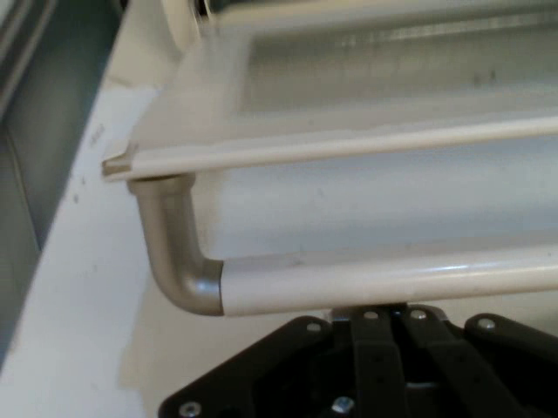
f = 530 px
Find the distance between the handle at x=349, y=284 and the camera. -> Looks like 14.3cm.
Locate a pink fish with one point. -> I'd need a view that shows the pink fish, and this one doesn't.
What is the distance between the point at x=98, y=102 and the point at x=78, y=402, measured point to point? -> ~22.0cm
